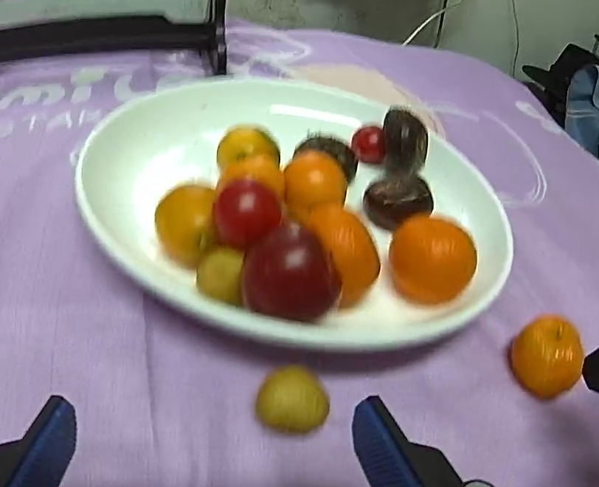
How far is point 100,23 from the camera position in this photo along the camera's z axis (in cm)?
35.5

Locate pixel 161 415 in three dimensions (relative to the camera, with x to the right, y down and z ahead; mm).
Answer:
(-52, 66, 159)

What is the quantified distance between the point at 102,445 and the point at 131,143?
0.189 meters

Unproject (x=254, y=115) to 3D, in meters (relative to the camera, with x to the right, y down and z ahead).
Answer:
(-0.032, -0.097, 0.335)

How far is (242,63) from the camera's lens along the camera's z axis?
43.7 centimetres

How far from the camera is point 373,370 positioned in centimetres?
19.9

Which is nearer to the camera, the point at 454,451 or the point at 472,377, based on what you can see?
the point at 454,451

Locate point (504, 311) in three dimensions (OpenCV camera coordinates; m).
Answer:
(0.122, 0.036, 0.246)

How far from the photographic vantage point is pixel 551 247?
0.295 m

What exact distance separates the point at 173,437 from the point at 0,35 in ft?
1.294

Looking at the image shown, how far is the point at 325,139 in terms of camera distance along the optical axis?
0.294m

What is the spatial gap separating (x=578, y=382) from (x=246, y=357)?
19.1cm

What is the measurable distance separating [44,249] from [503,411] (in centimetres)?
24.5

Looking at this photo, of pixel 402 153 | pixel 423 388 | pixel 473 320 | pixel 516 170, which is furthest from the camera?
pixel 516 170

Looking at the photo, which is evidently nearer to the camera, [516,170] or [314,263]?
[314,263]

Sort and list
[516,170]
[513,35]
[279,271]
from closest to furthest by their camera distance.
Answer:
[279,271]
[516,170]
[513,35]

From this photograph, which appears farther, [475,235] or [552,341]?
[475,235]

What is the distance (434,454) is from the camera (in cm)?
8.9

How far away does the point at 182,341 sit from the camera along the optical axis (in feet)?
0.610

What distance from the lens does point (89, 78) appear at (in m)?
0.359

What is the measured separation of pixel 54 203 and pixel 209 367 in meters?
0.137

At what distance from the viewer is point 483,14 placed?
3.478 ft

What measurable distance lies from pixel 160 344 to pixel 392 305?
0.370ft
